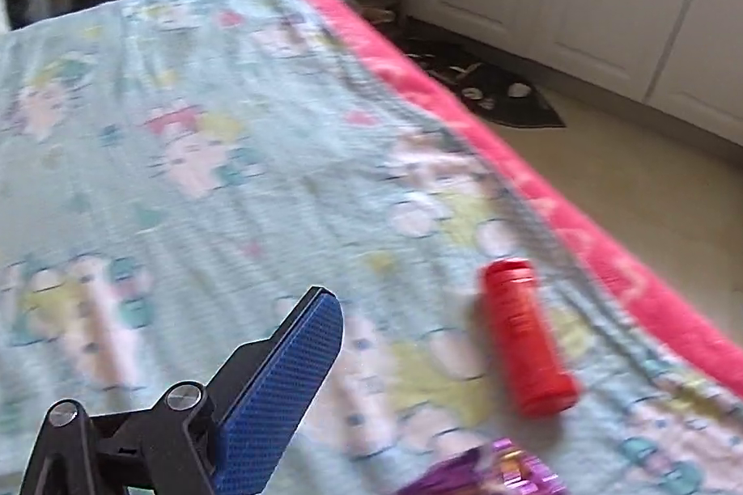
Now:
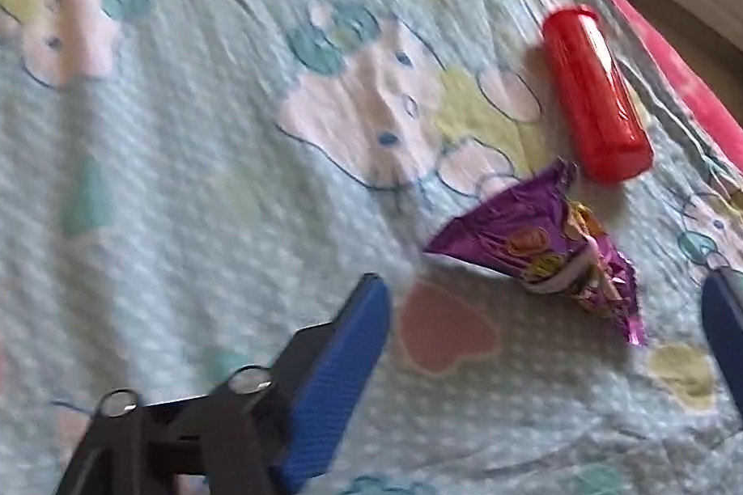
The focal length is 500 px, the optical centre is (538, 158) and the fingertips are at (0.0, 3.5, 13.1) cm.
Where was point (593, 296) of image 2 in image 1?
out of view
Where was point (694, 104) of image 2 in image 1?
[640, 307]
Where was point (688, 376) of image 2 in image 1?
out of view
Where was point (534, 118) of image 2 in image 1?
[478, 371]
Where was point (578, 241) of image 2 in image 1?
[501, 492]
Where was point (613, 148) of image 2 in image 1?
[541, 396]
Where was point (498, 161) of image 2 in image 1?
[449, 418]
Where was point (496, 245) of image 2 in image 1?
out of view
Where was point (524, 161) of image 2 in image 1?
[471, 414]
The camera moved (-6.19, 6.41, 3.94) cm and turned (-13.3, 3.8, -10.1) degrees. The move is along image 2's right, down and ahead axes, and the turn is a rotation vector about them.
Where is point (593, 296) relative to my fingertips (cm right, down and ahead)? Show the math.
In image 1: out of view, so can't triangulate
Depth by eye ≈ 16.6 cm
Right of the camera = (x - centre x) · depth / focal length = (593 - 538) · 16.6 / 500 = 1.8 cm
Down from the camera = (y - centre y) · depth / focal length = (296 - 158) · 16.6 / 500 = 4.6 cm
From the fingertips = (right, down, depth) - fingertips = (1.8, 4.6, 16.6) - (0.0, 3.5, 13.1) = (1.8, 1.1, 3.5) cm
Would closing now pinch that exact spot? no
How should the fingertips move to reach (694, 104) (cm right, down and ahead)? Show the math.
In image 1: (640, 307)
Lens distortion: small
With the camera's turn undone = (640, 307) rotated by (13.3, -3.8, 10.1) degrees = (586, 198)
Disparity in x = 586 - 694 = -108 px
Pixels from centre = 586 - 538 = 48 px
Depth = (focal length · move right - pixels from centre · move ahead) / disparity = (500 · (-6.19) - 48 · 3.94) / (-108) = (-3095 - 189.12) / (-108) = -3284.12 / (-108) = 30.4 cm
Right of the camera ≈ 9.9 cm
Down from the camera ≈ -3.4 cm
From the fingertips = (right, down, depth) - fingertips = (9.9, -3.4, 30.4) - (0.0, 3.5, 13.1) = (9.9, -6.9, 17.3) cm
Would closing now pinch that exact spot? no
